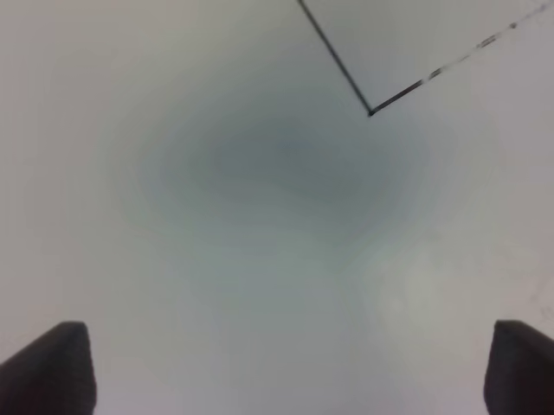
Ranking point (200, 379) and point (505, 32) by distance from the camera, which comes out farther? Tell me briefly.
Point (200, 379), it's more distant.
What is the distance between the camera and point (324, 287)? Tell me briefly.
13.8 in, roughly.
So how far away from us is point (345, 61) in this picture? Tell me briefly.
That's 13.2 in.
i need the depth for point (389, 349)
Tell me briefly.
13.7 in from the camera.
